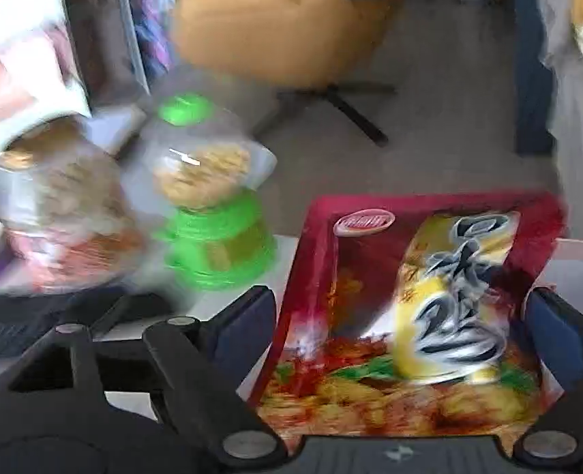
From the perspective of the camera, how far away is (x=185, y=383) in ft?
0.247

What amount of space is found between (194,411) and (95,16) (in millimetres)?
2706

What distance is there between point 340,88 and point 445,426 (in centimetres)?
193.7

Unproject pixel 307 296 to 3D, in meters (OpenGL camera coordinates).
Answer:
(0.009, -0.037, -0.317)

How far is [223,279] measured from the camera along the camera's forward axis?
415mm

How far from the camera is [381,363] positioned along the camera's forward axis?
265 mm

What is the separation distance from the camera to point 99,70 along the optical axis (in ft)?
7.973

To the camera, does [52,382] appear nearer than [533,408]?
Yes

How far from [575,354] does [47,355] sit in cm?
10.3

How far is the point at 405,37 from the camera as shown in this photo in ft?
8.809

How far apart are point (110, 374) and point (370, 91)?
2096 millimetres

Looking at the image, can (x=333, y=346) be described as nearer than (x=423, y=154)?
Yes

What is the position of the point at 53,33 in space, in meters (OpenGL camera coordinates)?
(-1.129, 0.863, -2.007)

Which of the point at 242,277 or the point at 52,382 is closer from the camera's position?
the point at 52,382

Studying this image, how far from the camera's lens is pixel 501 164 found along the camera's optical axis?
1.479 meters

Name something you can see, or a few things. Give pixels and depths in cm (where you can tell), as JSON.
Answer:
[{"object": "orange armchair", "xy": [271, 22], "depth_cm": 139.9}, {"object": "red snack bag", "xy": [414, 315]}]

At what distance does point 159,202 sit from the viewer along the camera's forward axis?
0.546 metres

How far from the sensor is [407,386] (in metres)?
0.249
